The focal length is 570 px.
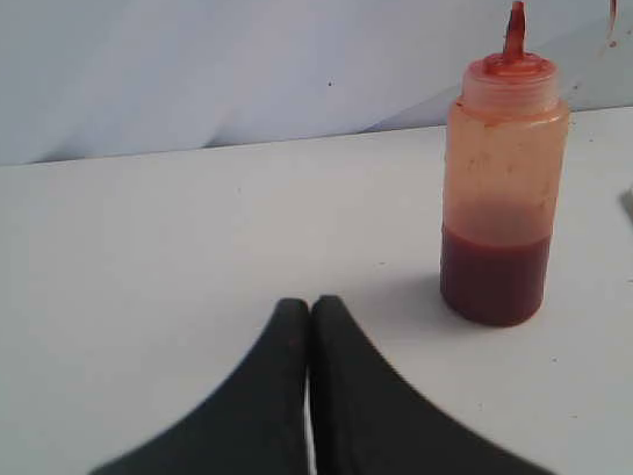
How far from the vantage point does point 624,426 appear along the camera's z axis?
32.7 cm

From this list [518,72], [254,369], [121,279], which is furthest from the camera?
[121,279]

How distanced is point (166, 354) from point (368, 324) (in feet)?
0.46

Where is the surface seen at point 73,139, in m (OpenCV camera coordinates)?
(-0.280, -0.113, 0.655)

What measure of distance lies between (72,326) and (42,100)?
1.035 ft

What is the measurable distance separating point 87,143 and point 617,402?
580 millimetres

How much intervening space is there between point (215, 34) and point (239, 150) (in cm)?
13.6

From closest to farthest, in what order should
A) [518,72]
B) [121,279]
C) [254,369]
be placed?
[254,369]
[518,72]
[121,279]

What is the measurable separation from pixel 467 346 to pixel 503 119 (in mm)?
153

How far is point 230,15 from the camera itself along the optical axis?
1.924 ft

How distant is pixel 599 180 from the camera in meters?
0.56

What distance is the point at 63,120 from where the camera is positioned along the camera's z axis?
63.9 centimetres

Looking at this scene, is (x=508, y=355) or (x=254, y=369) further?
(x=508, y=355)

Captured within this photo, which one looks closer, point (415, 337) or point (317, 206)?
point (415, 337)

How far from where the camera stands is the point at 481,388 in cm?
35.4

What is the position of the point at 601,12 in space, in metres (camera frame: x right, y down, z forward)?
(0.314, -0.249, 0.632)

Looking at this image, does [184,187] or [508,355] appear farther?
[184,187]

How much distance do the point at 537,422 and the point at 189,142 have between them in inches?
19.17

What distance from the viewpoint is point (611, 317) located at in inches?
15.74

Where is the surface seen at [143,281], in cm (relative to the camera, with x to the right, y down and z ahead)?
(-14.1, 3.6, 46.8)

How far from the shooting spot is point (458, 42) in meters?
0.63

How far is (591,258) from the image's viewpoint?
0.46 m

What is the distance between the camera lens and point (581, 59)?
664 mm
